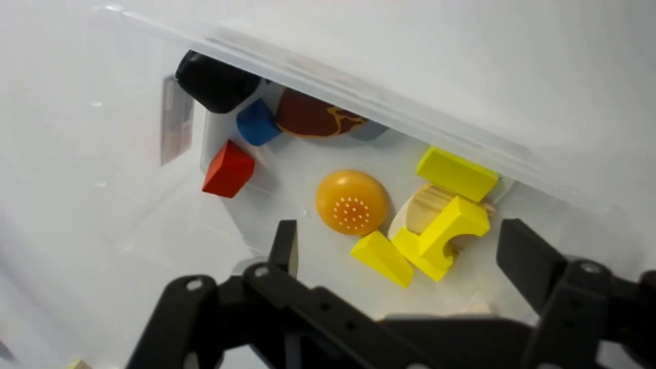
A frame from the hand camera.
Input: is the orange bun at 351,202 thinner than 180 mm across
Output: yes
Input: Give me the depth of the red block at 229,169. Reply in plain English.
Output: Approximately 341 mm.
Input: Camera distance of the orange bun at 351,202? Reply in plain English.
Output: Roughly 351 mm from the viewpoint.
